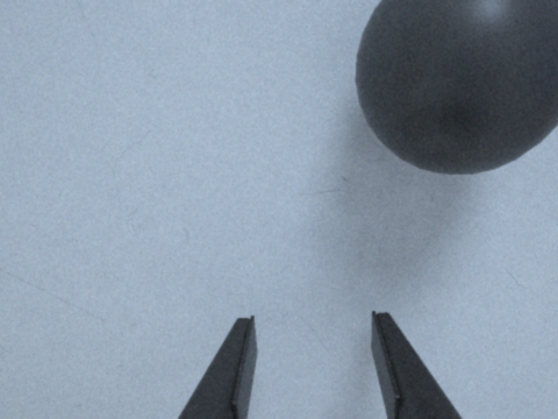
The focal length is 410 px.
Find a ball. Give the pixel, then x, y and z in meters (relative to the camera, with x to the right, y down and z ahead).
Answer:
(467,78), at (0.030, -0.021, 0.063)

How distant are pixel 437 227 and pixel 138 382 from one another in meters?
0.106

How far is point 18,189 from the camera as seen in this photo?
0.118m

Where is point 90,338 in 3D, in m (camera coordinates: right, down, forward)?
(-0.058, 0.039, 0.132)

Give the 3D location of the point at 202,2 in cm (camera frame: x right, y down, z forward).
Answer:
(-1.8, -4.9, 10.0)

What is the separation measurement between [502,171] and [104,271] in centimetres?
11.7

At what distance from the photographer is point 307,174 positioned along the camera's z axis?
0.113m

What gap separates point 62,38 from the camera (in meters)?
0.105

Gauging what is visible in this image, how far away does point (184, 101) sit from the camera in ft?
0.355

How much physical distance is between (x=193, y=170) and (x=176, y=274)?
32 mm

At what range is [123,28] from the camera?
10.3 centimetres

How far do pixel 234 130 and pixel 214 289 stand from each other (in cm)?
4.7

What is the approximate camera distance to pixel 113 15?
0.103 m

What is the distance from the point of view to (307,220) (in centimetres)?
11.7

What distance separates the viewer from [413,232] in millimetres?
116
